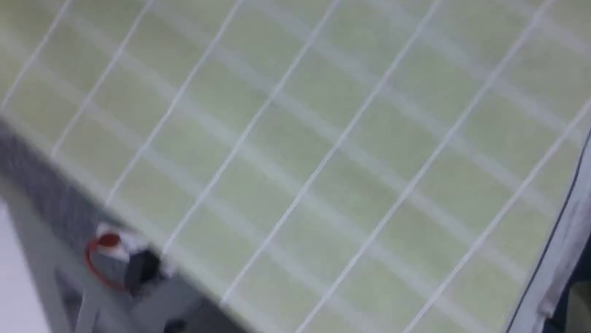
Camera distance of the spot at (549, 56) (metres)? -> 0.335
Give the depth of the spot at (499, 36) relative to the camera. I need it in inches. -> 13.5
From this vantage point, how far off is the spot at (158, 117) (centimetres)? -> 41.7
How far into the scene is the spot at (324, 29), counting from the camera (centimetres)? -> 37.6
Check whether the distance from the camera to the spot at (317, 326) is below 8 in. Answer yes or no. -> No.
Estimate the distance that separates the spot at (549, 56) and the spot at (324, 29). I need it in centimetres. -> 12.4
